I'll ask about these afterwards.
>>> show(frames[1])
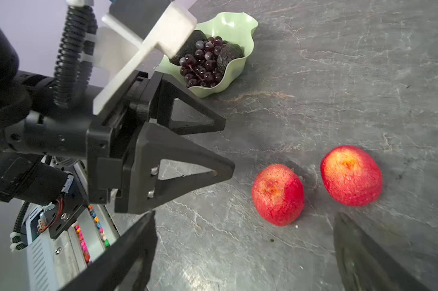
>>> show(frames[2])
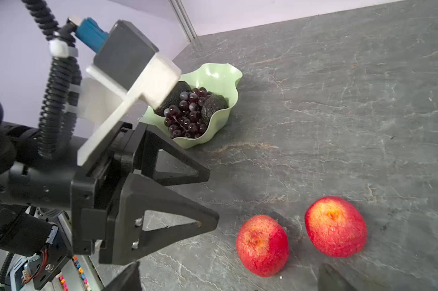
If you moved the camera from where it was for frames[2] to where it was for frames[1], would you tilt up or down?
down
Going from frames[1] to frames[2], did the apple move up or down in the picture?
down
